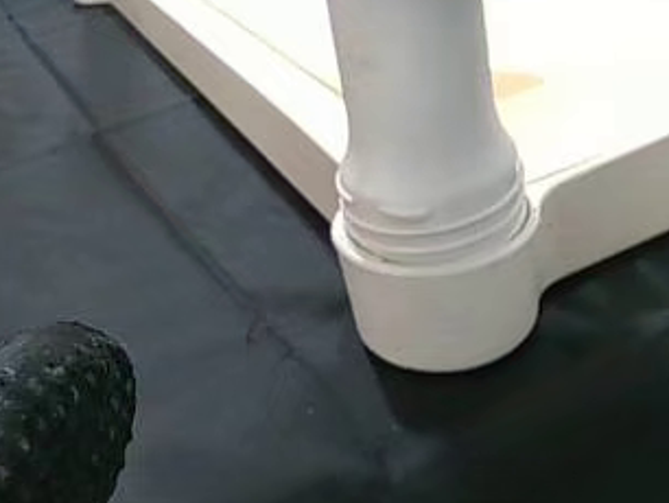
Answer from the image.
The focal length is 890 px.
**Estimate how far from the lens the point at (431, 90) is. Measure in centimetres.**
17.8 centimetres

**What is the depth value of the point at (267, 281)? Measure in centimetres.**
26.5 centimetres

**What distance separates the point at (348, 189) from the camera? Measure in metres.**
0.202 metres

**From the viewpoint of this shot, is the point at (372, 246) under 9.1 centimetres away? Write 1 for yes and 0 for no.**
0

